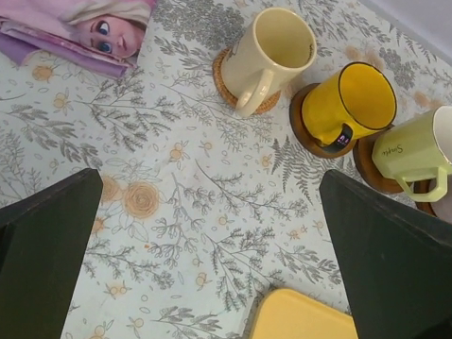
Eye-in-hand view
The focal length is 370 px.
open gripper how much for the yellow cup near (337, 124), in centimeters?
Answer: The yellow cup near (337, 124): about 8.0 centimeters.
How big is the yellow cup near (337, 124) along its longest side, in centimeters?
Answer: I'd guess 11.4 centimeters.
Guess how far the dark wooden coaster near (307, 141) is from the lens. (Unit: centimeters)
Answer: Estimated at 48.8 centimeters.
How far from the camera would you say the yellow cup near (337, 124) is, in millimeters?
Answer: Approximately 440 millimeters.
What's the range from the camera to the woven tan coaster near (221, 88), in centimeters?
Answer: The camera is 46.7 centimeters from the woven tan coaster near (221, 88).
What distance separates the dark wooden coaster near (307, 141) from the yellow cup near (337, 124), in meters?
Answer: About 0.058 meters, straight-line.
